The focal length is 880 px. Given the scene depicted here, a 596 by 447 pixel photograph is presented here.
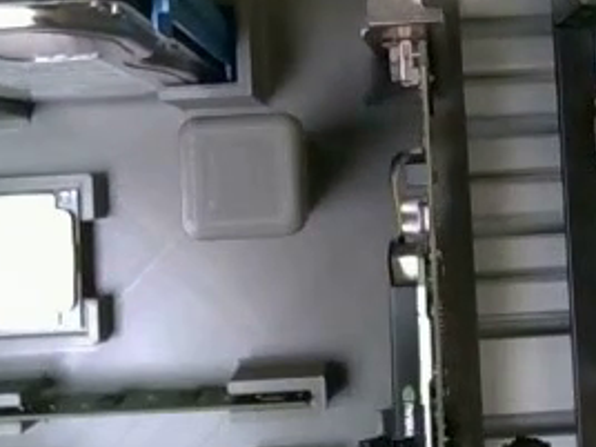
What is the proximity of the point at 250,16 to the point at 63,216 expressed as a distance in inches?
4.13

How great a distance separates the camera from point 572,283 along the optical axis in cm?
32.8

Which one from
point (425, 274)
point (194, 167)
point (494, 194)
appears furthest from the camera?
point (494, 194)

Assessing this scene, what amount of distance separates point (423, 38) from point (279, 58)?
94 millimetres

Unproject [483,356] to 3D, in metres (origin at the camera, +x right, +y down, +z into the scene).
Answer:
(0.074, 0.053, 0.349)

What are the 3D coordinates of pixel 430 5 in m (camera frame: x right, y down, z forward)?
(0.035, -0.058, 0.225)

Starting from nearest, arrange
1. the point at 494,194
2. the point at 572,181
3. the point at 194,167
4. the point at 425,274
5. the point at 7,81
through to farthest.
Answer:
the point at 194,167
the point at 425,274
the point at 7,81
the point at 572,181
the point at 494,194

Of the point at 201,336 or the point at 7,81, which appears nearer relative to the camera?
the point at 7,81

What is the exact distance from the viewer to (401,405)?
27.3 centimetres

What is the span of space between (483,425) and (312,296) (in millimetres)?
85

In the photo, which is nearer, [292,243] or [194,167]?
[194,167]

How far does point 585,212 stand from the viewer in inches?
12.75

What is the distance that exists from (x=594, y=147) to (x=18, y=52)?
8.04 inches

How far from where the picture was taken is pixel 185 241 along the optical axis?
35.2 centimetres

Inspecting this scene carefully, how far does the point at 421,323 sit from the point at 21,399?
0.515 ft

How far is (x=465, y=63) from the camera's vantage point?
0.343 m

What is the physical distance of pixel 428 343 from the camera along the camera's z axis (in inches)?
10.54

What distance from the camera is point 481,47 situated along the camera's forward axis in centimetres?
34.2

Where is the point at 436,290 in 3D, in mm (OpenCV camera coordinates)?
(42, 20, 266)

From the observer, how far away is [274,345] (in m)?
0.351

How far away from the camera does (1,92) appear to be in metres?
0.316

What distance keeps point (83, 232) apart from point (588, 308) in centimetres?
19.5
